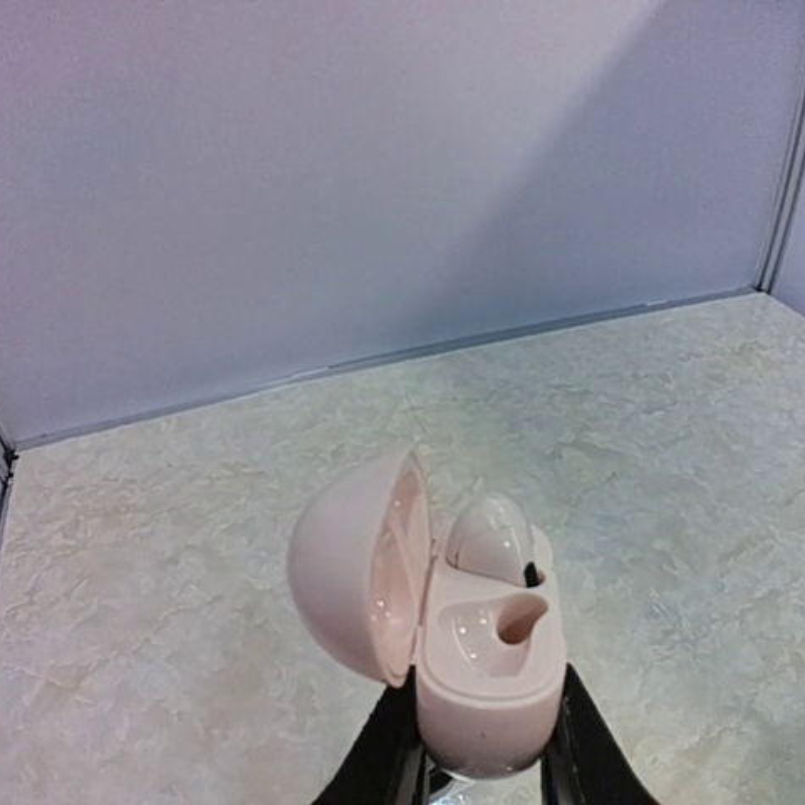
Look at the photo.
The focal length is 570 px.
From this photo, how wide is the earbud?

13 millimeters

What's the distance from my viewpoint to the pale pink charging case?

68 millimeters

What's the spatial distance between the pale pink charging case at (379,596) and the earbud at (492,544)?

24 millimeters

